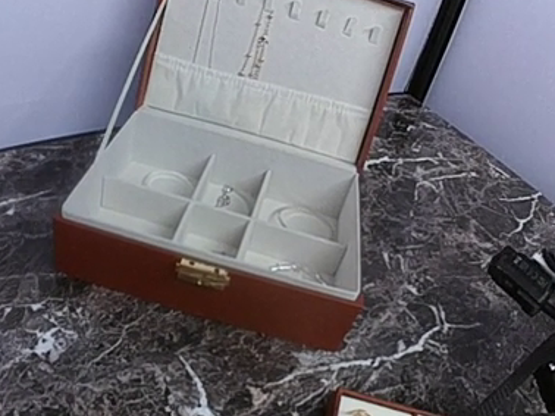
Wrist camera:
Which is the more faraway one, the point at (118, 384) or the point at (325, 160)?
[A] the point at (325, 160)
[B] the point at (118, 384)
A
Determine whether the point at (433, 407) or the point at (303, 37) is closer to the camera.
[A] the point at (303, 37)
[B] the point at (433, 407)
B
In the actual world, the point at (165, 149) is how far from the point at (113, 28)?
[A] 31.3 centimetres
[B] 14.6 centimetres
B
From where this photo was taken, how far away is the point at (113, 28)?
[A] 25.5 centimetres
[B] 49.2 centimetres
B
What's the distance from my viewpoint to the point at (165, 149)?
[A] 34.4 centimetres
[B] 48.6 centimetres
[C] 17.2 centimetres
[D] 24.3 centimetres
B
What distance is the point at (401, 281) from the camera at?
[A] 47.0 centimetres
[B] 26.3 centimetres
A
